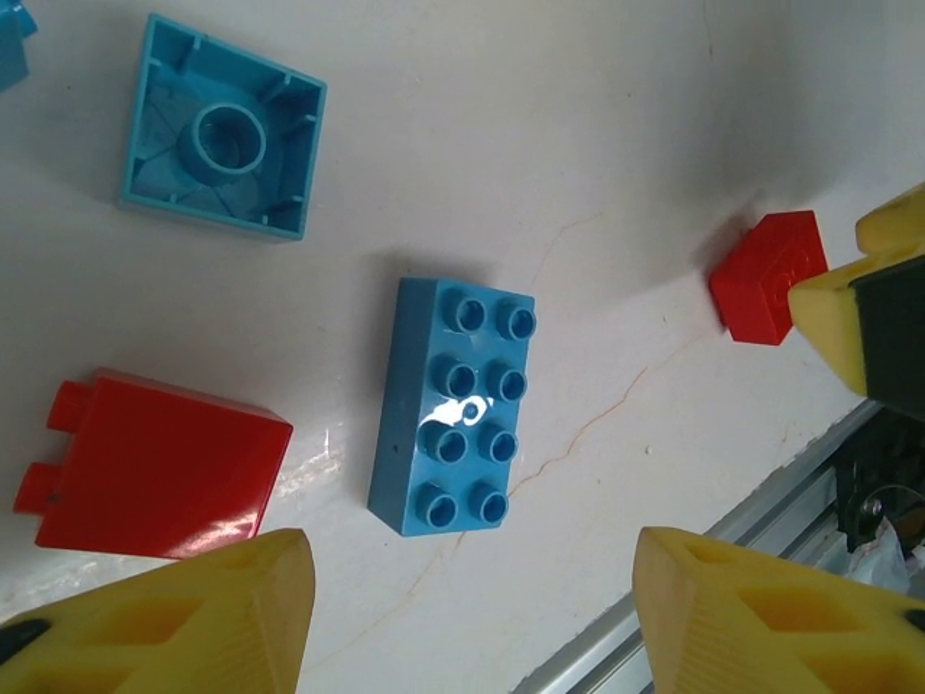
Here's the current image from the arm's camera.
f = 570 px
Suppose the gripper slides to the right. Is it moving away from the upturned blue brick seen at (x=224, y=130)?
yep

Tell me if the gripper is on the right or left side of the red brick seen at (x=152, y=466) as shown in the photo.
right

Does the upturned blue brick seen at (x=224, y=130) need to move down or up in the image so that it reaches the red brick seen at (x=152, y=466)?
down

